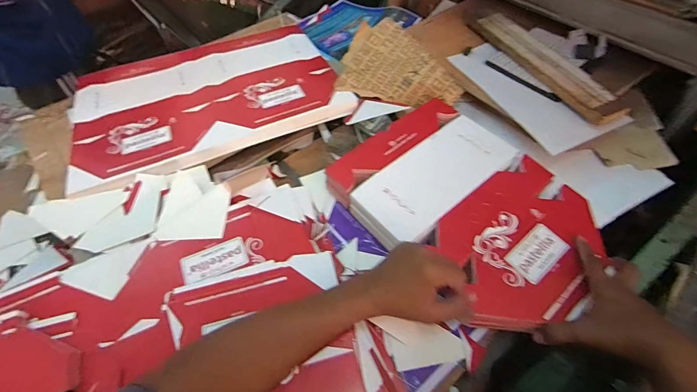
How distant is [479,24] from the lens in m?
0.735

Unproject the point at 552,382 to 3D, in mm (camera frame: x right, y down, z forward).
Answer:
(308, 282, 516)

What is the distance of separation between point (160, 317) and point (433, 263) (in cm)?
35.4

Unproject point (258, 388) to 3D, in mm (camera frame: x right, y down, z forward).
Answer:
(-97, 209, 370)

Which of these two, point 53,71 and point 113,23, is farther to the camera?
point 113,23

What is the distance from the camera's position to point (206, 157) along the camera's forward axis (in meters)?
0.625

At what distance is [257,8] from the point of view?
1.026 metres

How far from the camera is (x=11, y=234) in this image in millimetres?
626

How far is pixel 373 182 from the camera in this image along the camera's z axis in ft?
1.770

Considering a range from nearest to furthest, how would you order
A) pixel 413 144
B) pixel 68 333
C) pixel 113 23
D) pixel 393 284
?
1. pixel 393 284
2. pixel 68 333
3. pixel 413 144
4. pixel 113 23

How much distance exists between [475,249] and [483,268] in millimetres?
27

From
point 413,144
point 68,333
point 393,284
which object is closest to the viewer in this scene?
point 393,284

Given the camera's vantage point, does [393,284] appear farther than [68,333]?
No

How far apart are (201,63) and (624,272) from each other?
2.918 feet

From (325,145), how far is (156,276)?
358 mm

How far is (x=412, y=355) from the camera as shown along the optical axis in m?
0.448

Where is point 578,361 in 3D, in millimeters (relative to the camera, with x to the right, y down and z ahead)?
(319, 229, 472)

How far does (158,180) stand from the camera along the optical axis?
591 millimetres

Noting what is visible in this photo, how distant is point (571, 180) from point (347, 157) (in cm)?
41.6

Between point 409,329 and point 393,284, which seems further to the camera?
point 409,329

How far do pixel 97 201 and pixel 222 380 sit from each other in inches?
15.95

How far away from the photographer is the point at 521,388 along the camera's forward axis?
54.7cm

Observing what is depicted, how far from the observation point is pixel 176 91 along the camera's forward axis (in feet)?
2.419
